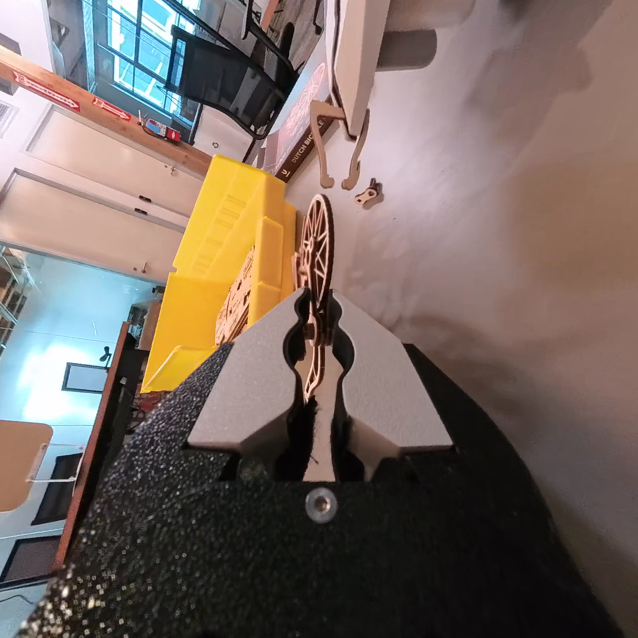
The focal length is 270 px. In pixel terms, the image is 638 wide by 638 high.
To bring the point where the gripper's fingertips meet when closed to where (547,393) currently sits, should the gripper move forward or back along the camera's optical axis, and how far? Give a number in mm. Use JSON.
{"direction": "back", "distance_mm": 52}

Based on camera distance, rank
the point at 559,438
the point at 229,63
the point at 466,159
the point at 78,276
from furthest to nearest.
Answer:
the point at 78,276 > the point at 229,63 > the point at 466,159 > the point at 559,438

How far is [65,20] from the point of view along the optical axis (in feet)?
11.401

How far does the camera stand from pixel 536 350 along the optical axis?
0.105 meters

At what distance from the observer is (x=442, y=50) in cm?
18.5

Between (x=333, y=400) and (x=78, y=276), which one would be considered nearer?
(x=333, y=400)

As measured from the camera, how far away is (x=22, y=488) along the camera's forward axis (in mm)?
1080

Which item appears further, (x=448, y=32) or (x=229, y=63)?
(x=229, y=63)

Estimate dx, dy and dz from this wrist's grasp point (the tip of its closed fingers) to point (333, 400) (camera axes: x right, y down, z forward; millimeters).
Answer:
(11, 76, 46)

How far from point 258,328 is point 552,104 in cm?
16.3

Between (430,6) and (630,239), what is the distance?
125mm

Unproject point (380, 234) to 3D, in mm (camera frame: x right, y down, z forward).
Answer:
(45, -62, 197)

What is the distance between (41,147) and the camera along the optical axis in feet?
11.183

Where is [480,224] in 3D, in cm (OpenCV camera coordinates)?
(8.2, -4.8, 13.6)

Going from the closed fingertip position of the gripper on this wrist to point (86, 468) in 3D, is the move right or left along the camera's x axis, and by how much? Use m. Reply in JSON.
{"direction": "left", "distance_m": 1.053}

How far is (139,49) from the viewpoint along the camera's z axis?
13.288 feet

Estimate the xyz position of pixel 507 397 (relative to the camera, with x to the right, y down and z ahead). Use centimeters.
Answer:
(7.7, 3.2, 11.0)

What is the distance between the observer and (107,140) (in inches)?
154.76

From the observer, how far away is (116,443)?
1.368m

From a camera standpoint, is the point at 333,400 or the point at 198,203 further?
the point at 198,203

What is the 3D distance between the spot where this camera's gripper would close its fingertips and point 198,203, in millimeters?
267

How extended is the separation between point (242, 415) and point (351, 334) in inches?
1.89

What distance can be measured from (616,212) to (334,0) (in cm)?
15.8

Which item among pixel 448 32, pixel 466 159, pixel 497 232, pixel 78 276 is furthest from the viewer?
pixel 78 276

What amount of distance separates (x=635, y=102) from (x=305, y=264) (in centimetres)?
14.6

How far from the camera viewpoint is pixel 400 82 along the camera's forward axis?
217mm

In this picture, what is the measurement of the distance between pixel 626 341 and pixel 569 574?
80 mm
